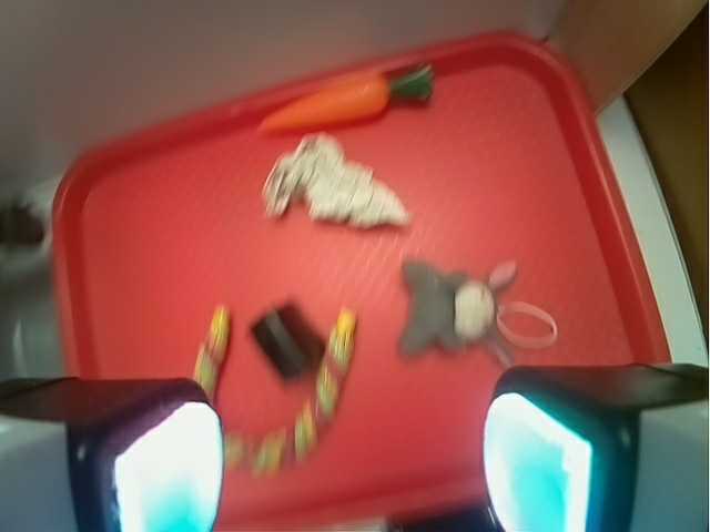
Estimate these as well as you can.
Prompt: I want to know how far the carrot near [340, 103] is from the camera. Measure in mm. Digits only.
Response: 265

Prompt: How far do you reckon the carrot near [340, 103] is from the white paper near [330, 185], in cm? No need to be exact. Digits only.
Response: 6

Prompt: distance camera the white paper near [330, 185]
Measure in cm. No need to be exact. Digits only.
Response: 26

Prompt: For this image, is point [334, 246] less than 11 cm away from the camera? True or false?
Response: false

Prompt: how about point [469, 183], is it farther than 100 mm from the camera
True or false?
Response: true

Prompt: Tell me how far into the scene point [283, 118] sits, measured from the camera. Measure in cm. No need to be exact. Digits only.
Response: 27

